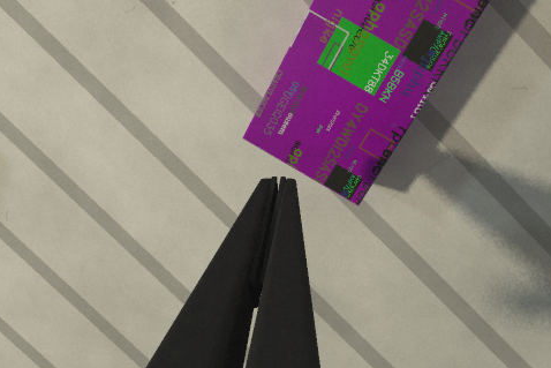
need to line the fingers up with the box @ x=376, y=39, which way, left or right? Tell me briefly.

I'd say right.

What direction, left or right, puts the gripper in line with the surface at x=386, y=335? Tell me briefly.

Right, I think.

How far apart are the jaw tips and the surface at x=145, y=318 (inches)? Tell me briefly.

The gap is 5.8 inches.

